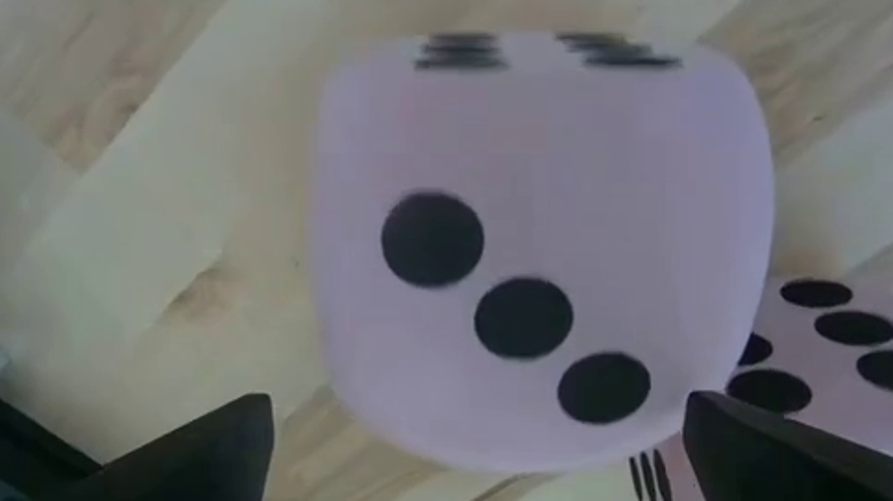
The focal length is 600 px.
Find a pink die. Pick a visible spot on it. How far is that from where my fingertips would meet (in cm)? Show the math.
Where the fingertips would meet: pixel (488, 419), depth ≈ 11.0 cm
Pink die: pixel (542, 219), depth ≈ 9.5 cm
Forward = object depth - fingertip depth = 9.5 - 11.0 = -1.5 cm
Right of the fingertips ≈ 0.7 cm
Down from the fingertips ≈ -3.4 cm
Straight-line distance = √(forward² + right² + down²) = √((-1.5)² + 0.7² + (-3.4)²) = 3.8 cm
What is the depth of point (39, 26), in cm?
15.4
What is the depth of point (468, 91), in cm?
9.3
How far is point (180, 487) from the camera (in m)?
0.073
